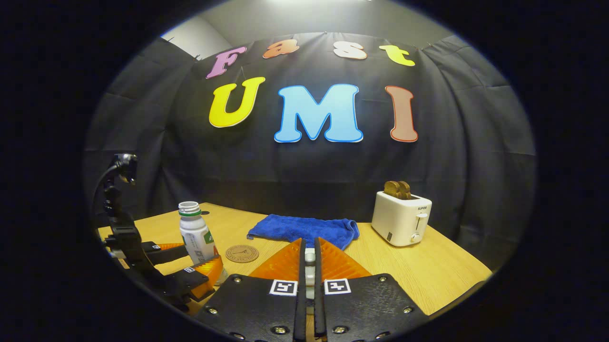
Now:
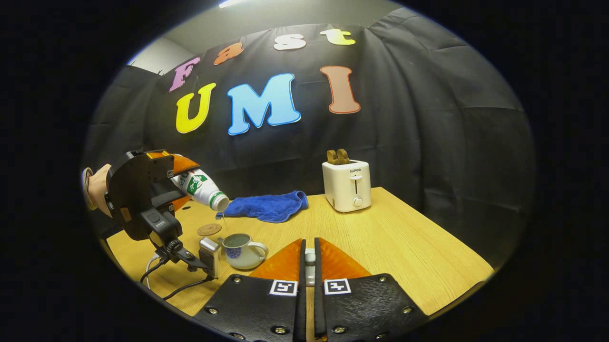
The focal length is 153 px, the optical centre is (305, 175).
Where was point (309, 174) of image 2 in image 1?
[358, 201]
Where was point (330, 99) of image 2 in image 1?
[392, 124]
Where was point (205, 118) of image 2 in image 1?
[247, 115]
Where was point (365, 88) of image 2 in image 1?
[422, 116]
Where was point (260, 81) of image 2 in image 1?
[318, 86]
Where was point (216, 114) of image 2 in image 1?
[261, 114]
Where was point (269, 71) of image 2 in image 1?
[329, 78]
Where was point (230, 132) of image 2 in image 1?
[276, 138]
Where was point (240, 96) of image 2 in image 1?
[294, 98]
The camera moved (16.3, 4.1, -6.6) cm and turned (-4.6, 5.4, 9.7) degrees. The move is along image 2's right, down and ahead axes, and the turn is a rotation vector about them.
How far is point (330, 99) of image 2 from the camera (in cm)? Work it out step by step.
In image 1: (392, 124)
Lens distortion: too large to triangulate
Depth by eye ≈ 63.8 cm
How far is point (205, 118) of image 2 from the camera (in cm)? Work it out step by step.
In image 1: (247, 115)
Lens distortion: too large to triangulate
Depth by eye ≈ 67.3 cm
